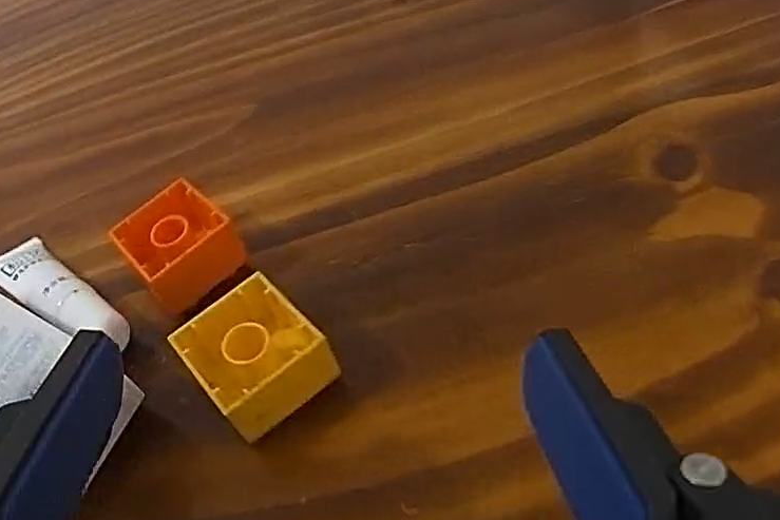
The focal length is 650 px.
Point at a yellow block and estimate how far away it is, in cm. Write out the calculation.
Pixel: (260, 360)
Endpoints: (216, 301), (298, 408)
Apparent size = √((298 − 216)² + (408 − 301)²) = 135 px
Actual size ≈ 3.6 cm
Distance from the camera = focal length × actual size ÷ apparent size = 650 × 3.6 ÷ 135 = 17.3 cm
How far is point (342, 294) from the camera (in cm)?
19.4
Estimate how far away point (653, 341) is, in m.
0.15
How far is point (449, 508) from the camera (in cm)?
13.9
